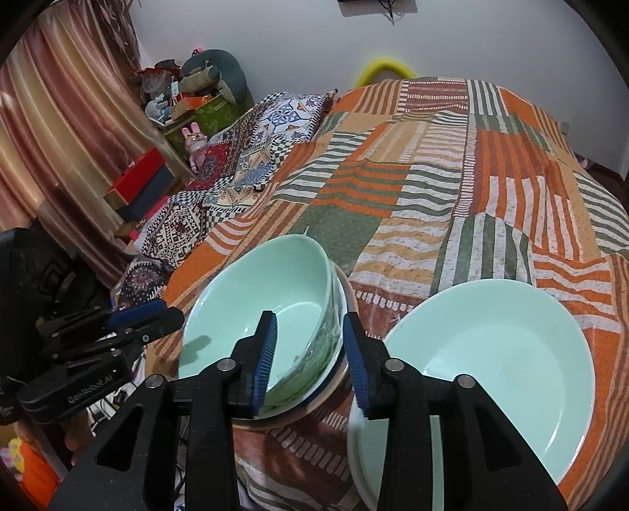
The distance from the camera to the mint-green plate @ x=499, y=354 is 12 cm.
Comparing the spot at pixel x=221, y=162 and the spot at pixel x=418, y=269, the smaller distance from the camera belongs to the spot at pixel x=418, y=269.
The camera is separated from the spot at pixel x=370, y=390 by 7 cm.
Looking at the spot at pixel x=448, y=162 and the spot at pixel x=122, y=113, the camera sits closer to the spot at pixel x=448, y=162.
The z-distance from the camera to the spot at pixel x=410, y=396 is 6 cm.
